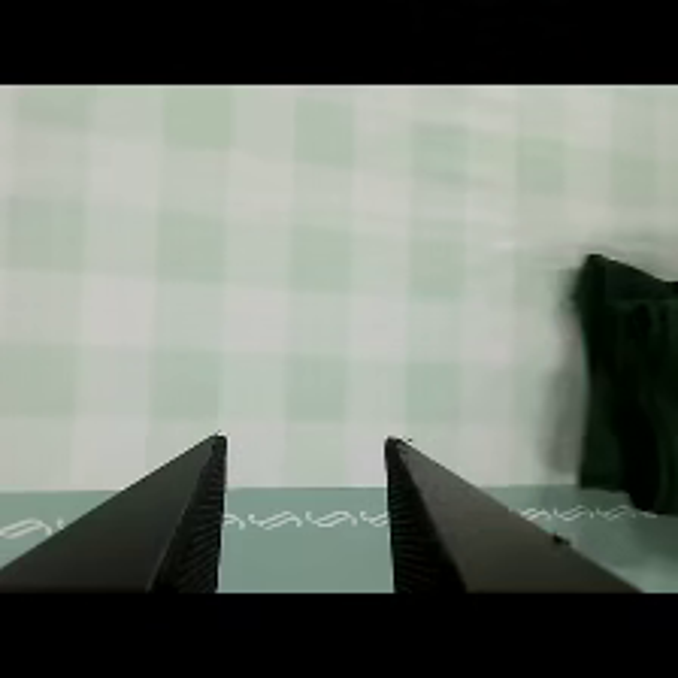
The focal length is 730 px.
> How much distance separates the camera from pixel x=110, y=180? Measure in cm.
40.0 centimetres
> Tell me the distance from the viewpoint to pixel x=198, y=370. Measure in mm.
410 millimetres
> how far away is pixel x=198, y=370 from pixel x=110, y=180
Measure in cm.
11.6 centimetres
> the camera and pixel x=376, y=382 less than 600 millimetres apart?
yes
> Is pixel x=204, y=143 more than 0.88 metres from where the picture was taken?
no
